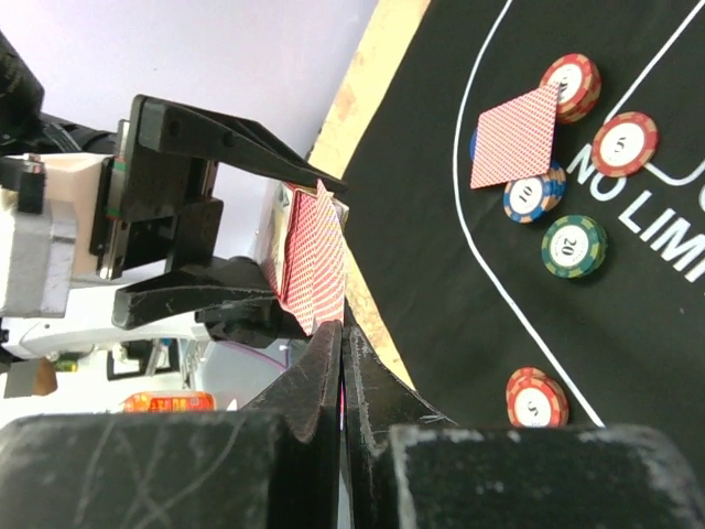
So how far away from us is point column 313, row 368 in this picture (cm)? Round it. 10 centimeters.
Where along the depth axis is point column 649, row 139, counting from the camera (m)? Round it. 0.28 meters.
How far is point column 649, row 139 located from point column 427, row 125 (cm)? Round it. 22 centimeters.
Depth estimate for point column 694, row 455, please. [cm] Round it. 24 centimeters.
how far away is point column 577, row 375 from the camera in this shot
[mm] 300 millimeters.
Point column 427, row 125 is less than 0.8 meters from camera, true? Yes.
